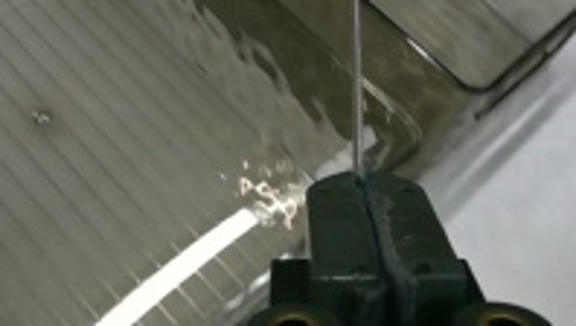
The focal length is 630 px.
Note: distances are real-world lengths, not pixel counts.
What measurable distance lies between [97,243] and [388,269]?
0.656 feet

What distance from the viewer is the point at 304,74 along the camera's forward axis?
0.254 metres

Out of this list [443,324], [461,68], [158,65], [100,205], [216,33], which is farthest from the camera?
[461,68]

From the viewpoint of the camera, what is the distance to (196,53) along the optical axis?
30.9cm

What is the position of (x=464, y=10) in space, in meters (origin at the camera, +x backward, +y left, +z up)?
(-0.377, -0.106, 0.091)

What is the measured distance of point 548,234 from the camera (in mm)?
306

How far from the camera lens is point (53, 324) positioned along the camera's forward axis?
23.6cm

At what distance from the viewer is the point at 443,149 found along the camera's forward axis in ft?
0.926

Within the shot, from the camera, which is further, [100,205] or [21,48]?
[21,48]

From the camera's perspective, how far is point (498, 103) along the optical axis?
321mm

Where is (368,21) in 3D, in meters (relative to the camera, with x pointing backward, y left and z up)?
(-0.252, -0.032, 0.056)

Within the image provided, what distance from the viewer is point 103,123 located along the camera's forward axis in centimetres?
28.6

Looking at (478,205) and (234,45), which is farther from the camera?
(478,205)

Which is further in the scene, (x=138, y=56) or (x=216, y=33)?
(x=138, y=56)

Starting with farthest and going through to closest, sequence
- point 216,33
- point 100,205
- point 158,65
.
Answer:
point 158,65
point 216,33
point 100,205

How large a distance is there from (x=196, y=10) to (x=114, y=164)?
7.9 cm

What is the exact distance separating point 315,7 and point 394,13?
0.115 meters

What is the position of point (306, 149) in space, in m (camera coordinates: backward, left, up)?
(-0.280, -0.009, 0.006)

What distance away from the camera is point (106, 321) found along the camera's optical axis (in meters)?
0.240

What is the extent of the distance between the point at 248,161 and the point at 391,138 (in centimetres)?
8.2

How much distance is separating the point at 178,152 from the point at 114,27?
0.078 metres

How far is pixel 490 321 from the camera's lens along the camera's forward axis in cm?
6.9
